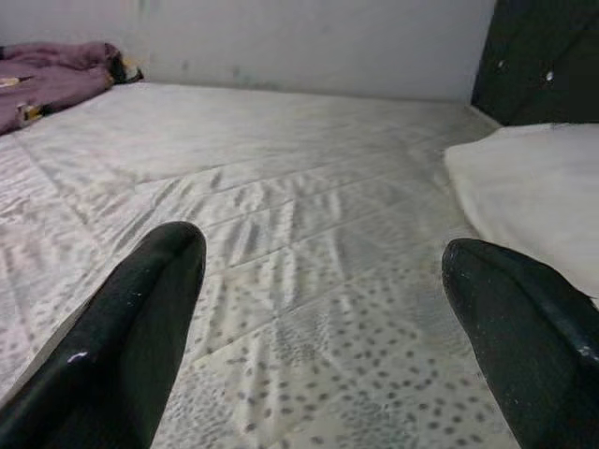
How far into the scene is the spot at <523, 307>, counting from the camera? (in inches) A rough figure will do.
Approximately 3 in.
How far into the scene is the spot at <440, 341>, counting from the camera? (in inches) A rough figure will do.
Approximately 14 in.
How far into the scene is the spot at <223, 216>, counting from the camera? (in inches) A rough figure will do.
Approximately 22 in.
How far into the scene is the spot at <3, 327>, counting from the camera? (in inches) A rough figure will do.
Approximately 14 in.
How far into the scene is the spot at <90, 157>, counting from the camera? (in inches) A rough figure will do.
Approximately 29 in.
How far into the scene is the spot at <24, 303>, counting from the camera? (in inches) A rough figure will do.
Approximately 15 in.
